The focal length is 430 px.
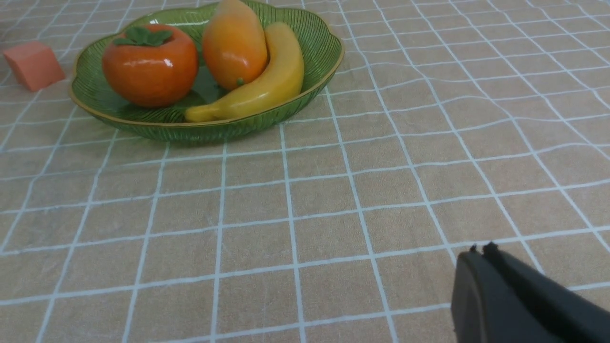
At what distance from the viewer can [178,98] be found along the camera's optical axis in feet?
1.302

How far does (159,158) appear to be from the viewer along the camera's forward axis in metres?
0.351

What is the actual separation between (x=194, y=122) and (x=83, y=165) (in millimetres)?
106

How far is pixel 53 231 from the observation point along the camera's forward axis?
0.297 meters

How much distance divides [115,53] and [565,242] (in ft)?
1.210

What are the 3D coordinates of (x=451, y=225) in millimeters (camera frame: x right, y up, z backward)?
(90, -30, -284)

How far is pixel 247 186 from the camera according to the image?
0.321 m

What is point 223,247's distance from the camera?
279 mm

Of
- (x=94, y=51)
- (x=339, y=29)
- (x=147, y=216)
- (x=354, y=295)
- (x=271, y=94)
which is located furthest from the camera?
(x=339, y=29)

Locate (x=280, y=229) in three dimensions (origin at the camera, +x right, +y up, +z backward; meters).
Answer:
(-0.022, -0.034, -0.287)

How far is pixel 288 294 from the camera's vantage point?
25.1 cm

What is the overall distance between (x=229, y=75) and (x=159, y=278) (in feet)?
0.647

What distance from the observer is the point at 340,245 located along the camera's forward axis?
27.5 centimetres

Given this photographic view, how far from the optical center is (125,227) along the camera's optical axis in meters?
0.297

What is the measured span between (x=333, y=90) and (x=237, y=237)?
19.5cm

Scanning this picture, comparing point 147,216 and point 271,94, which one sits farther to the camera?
point 271,94

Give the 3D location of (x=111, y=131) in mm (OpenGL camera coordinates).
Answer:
(-179, 42, -384)

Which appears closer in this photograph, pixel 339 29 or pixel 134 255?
pixel 134 255

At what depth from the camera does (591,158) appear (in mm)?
325

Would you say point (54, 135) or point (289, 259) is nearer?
point (289, 259)

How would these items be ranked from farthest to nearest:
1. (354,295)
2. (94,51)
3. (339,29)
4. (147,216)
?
(339,29), (94,51), (147,216), (354,295)

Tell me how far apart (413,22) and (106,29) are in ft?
1.273
